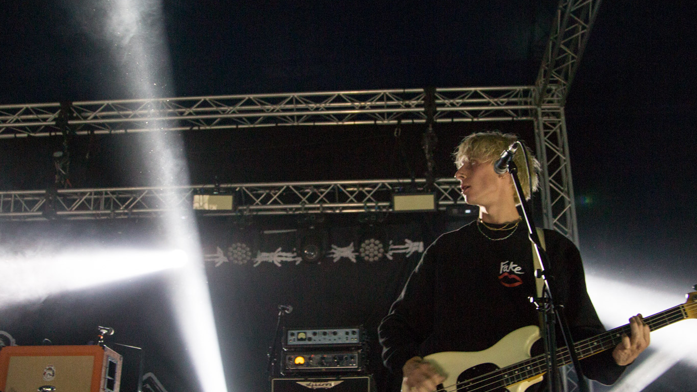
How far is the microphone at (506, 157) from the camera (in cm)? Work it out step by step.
Edges: (517, 140), (497, 174)
Physical span across the line of sight ≈ 11.8 cm
Span in pixels = √((517 - 497)² + (174 - 140)²) = 39 px
Focal length ≈ 640 px
Depth = focal length · physical span / span in pixels = 640 · 11.8 / 39 = 193.6 cm
